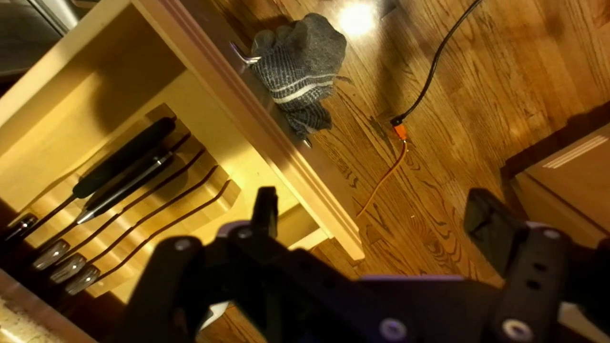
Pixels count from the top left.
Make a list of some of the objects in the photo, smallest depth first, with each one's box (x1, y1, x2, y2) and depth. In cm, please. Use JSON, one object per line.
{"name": "gray glove", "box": [251, 13, 346, 139], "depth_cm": 34.2}
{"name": "wooden drawer", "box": [0, 0, 364, 301], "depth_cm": 36.2}

